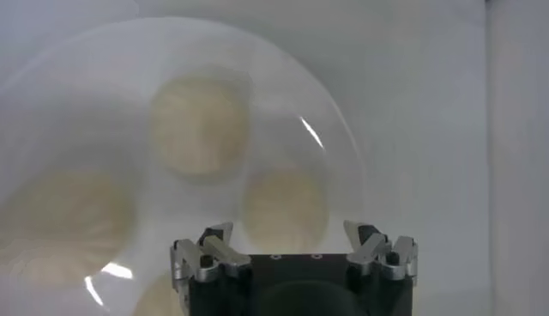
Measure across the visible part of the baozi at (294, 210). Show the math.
Real size ≈ 8.4 cm
Edges: (243, 213), (328, 209)
Size in the image = √((328 - 243)² + (213 - 209)²) = 85 px
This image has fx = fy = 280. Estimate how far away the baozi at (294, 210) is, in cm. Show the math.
Distance = focal length × real size / size in the image = 280 × 8.4 / 85 = 27.7 cm
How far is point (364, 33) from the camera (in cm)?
31.0
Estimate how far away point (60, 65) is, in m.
0.212
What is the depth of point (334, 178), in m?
0.280
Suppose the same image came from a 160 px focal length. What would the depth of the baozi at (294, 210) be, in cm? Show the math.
Distance = focal length × real size / size in the image = 160 × 8.4 / 85 = 15.8 cm
